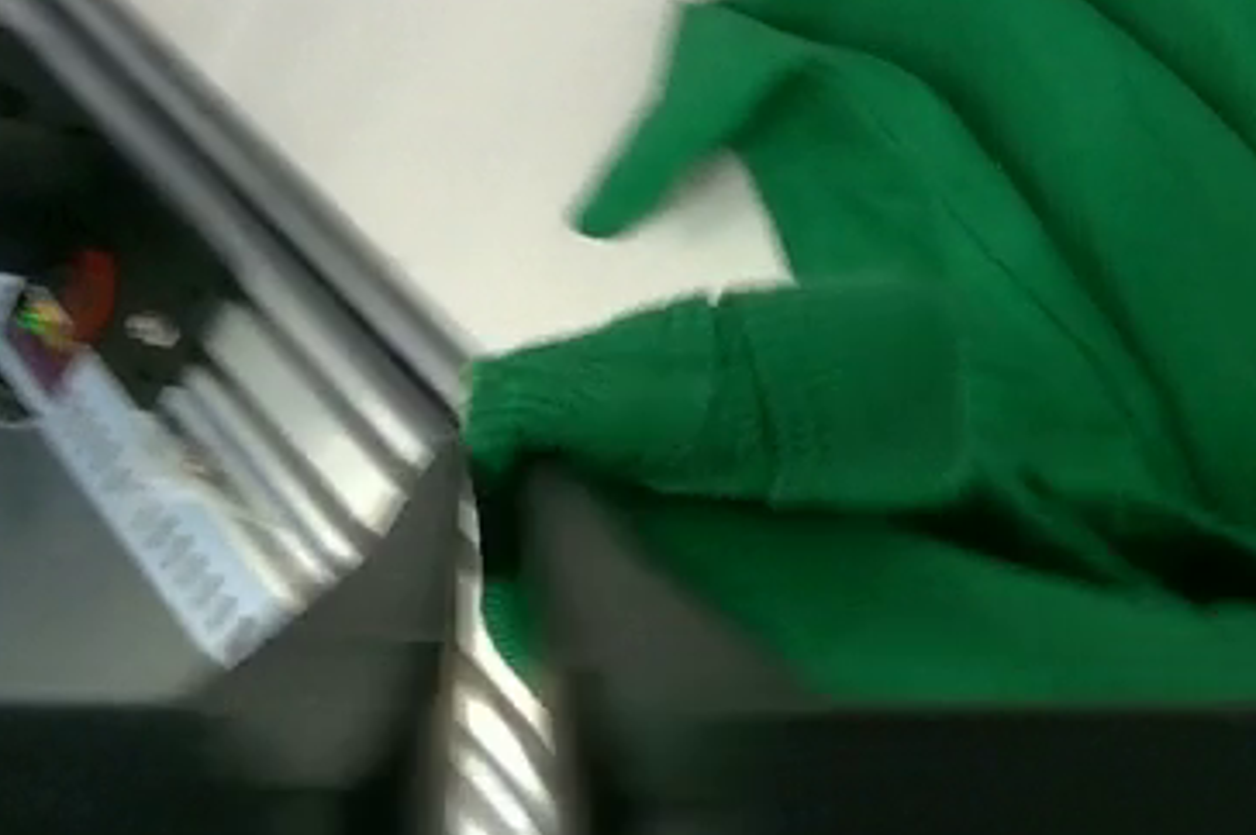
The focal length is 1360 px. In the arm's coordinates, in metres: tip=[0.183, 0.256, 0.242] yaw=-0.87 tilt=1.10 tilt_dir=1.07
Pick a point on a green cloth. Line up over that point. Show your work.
Green cloth: pixel (1171, 150)
Where the gripper would land: (1011, 450)
Error right in the image ≈ 0.036 m
Error up in the image ≈ 0.069 m
Image right, in the arm's axes = (cos(yaw), sin(yaw)) = (cos(-0.87), sin(-0.87)) = (0.645, -0.764)
Image up, in the arm's axes = (-sin(yaw), cos(yaw)) = (0.764, 0.645)
Move = error right × image right + error up × image up = 0.036 × (0.645, -0.764) + 0.069 × (0.764, 0.645) = (0.076, 0.017) m
Target = tip + move = (0.183, 0.256) + (0.076, 0.017) = (0.259, 0.273) m
Distance to move = √(0.076² + 0.017²) = 0.078 m
Lined up before moving (within 0.02 m)? 0.078 ≥ 0.02, so no
